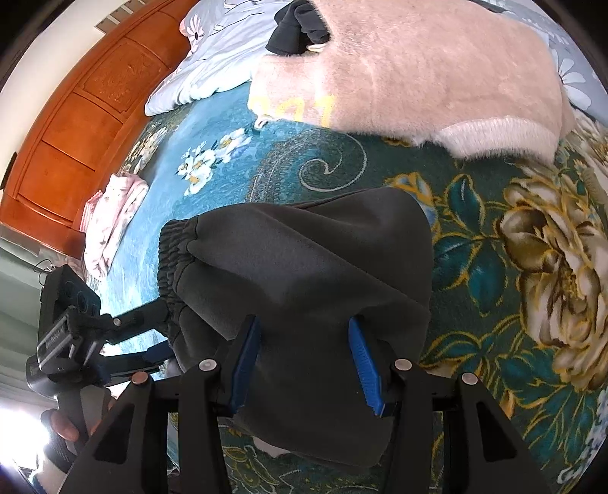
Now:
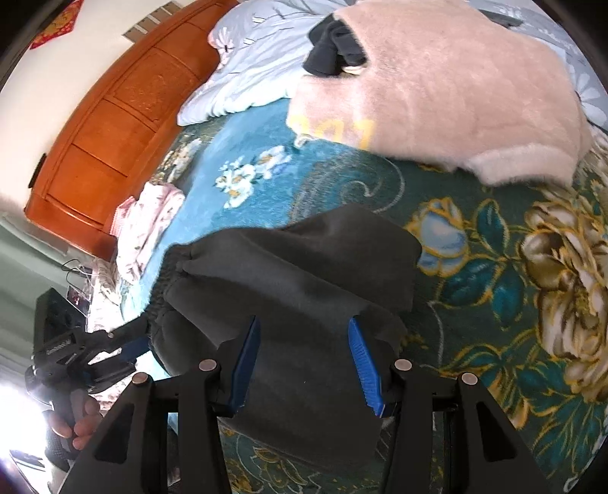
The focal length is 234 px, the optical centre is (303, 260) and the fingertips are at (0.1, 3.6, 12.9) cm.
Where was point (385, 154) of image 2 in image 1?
[347, 129]
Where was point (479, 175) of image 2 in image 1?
[451, 149]
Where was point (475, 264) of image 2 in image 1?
[448, 243]
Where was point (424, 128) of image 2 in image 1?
[389, 101]
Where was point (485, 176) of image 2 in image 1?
[457, 149]
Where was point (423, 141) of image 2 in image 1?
[388, 114]
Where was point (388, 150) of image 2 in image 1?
[351, 126]
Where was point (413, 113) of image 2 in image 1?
[377, 86]
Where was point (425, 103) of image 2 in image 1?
[391, 76]
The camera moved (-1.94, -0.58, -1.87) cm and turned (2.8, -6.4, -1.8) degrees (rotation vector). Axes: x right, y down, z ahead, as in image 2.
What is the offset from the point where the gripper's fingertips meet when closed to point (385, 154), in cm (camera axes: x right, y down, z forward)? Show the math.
Match in image 1: (347, 129)
Lens distortion: too large to triangulate
Estimated depth ≈ 25.9 cm
Right of the camera ≈ 10.4 cm
Down from the camera ≈ -13.4 cm
Offset = (right, down, depth) - fingertips = (10.4, -13.4, 25.9) - (0.1, 3.6, 12.9) = (10.3, -17.0, 13.0) cm
Between the fingers? no
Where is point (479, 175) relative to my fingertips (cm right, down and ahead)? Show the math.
Match in image 1: (451, 149)
Lens distortion: too large to triangulate
Estimated depth ≈ 17.6 cm
Right of the camera ≈ 18.0 cm
Down from the camera ≈ -8.7 cm
Offset = (right, down, depth) - fingertips = (18.0, -8.7, 17.6) - (0.1, 3.6, 12.9) = (17.9, -12.3, 4.7) cm
Between the fingers? no
